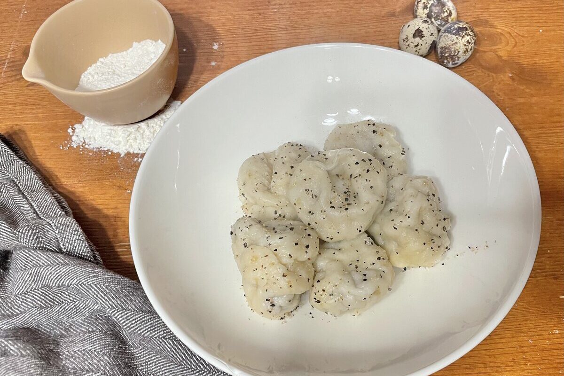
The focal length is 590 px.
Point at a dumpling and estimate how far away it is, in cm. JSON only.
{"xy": [274, 263], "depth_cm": 32.2}
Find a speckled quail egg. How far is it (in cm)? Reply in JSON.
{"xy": [455, 43], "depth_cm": 40.8}
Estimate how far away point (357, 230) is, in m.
0.333
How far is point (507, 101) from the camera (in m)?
0.407
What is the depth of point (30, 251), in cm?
35.4
